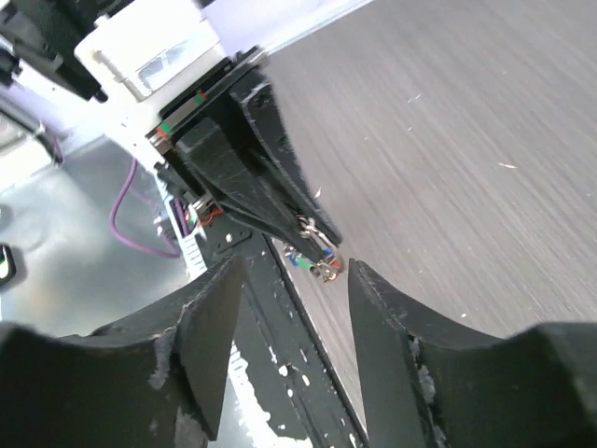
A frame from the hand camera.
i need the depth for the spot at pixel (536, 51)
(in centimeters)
Depth: 61.0 cm.
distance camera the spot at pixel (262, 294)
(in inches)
Somewhere near 21.7 in.
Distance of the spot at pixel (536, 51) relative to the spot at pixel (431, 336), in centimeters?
Roughly 72.6 cm in a straight line.
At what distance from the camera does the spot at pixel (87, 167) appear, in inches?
27.7 in or so.
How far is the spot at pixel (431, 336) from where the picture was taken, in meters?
It's 0.072 m away.
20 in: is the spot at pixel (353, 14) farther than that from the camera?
yes
